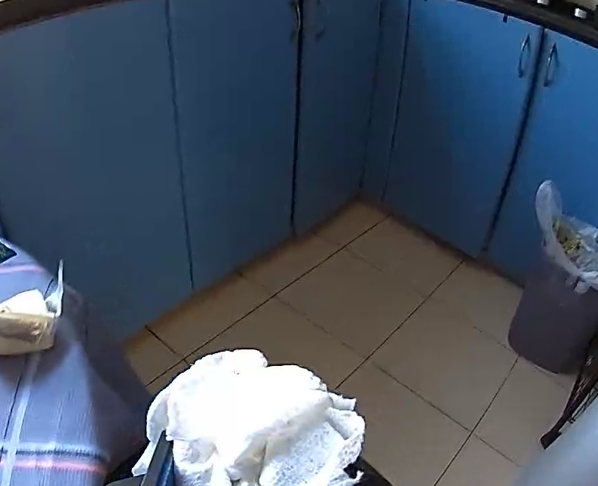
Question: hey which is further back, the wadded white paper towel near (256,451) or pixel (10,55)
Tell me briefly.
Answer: Pixel (10,55) is the more distant one.

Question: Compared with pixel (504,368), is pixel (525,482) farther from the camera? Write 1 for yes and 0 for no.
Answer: 0

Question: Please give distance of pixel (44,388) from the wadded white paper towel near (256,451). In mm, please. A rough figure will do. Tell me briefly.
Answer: Close to 189 millimeters.

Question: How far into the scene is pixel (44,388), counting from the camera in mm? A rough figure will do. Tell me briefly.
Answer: Close to 227 millimeters.

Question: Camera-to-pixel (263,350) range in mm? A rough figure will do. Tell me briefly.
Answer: Maybe 1032 millimeters.

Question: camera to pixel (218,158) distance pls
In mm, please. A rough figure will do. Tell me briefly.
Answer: Pixel (218,158) sits about 975 millimeters away.

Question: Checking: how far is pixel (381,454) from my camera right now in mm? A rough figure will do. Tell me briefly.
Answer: It's about 841 millimeters away.

